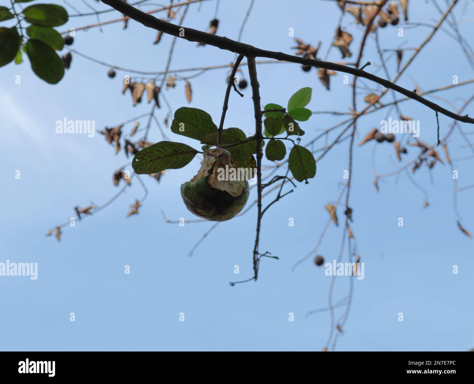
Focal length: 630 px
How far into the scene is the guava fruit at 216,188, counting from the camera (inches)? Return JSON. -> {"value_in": 23.8}
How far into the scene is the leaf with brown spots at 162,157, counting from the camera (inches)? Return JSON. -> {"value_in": 25.1}
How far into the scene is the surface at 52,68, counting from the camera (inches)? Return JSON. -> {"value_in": 23.9}
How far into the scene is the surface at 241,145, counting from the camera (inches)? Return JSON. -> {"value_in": 26.7}
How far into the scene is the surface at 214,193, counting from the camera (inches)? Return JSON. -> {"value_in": 23.7}
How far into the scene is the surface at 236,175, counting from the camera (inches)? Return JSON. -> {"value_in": 24.5}
